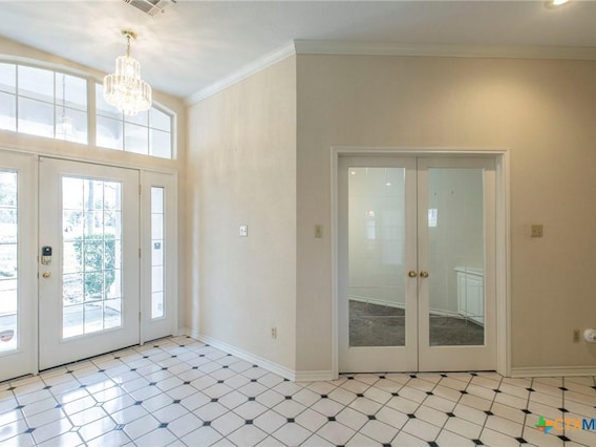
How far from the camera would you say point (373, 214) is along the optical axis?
2.95 m

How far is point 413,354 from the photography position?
9.60ft

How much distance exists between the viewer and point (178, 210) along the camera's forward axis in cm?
388

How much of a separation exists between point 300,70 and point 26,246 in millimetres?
3106

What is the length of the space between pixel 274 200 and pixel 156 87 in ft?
7.21

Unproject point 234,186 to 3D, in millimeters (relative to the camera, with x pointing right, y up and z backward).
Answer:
(-737, 430, -3374)

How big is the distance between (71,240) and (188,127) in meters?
1.97

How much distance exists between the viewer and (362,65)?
2.83 metres

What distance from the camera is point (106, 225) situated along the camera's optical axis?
3.27 meters

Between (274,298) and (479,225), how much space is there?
2164mm

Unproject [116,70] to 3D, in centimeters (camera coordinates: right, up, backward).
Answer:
(-151, 127, -241)

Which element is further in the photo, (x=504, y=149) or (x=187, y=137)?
(x=187, y=137)

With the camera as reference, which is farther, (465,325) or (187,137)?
(187,137)

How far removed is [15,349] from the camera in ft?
8.79

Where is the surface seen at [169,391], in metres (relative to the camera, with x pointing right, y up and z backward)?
(-1.13, -1.47, -2.54)

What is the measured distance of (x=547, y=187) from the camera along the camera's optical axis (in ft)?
9.48

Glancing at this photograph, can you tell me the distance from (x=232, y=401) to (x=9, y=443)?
1.47 meters

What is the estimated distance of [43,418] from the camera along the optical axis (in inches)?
84.6

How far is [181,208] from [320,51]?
2.54 m

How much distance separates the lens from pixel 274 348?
9.77ft

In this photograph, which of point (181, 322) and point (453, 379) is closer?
point (453, 379)
